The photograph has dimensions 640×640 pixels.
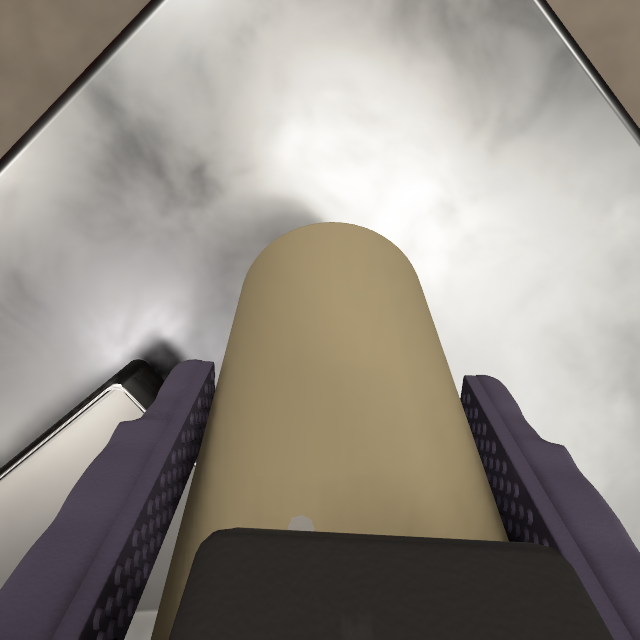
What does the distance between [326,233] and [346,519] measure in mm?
121

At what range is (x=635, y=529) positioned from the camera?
16.02 inches

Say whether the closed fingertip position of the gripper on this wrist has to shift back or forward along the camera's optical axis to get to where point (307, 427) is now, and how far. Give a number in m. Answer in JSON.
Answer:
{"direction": "back", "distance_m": 0.058}

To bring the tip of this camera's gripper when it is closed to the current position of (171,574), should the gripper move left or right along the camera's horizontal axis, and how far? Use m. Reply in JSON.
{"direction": "left", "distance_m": 0.031}

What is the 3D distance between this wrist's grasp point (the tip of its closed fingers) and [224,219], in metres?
0.209

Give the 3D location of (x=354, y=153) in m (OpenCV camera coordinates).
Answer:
(0.020, -0.099, 0.342)

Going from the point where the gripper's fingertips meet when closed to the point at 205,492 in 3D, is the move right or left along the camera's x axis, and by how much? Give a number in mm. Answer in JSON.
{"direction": "left", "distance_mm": 27}

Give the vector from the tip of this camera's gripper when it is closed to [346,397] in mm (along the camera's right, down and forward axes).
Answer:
(0, -6, -51)

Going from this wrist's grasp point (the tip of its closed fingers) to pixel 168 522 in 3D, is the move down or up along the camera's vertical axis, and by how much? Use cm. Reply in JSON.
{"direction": "down", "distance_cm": 2.1}

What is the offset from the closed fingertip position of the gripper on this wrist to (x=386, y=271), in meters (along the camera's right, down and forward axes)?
(0.015, -0.036, 0.010)

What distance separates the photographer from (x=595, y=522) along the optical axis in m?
0.102

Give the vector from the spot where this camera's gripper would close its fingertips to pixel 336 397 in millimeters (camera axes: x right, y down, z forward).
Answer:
(-2, -6, -51)

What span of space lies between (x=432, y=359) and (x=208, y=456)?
60 mm

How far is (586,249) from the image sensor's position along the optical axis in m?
0.359

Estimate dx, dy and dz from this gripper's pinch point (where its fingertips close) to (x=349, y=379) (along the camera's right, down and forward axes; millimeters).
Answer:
(1, -9, -45)

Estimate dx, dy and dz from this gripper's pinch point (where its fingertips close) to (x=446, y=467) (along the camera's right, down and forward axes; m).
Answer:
(0.019, 0.006, -0.060)

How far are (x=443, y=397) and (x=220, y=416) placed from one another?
0.168 ft

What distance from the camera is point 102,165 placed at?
33.9 cm

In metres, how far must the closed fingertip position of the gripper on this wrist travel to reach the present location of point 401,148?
0.218

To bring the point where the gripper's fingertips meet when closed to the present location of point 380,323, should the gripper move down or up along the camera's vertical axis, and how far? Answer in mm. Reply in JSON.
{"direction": "up", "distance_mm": 21}
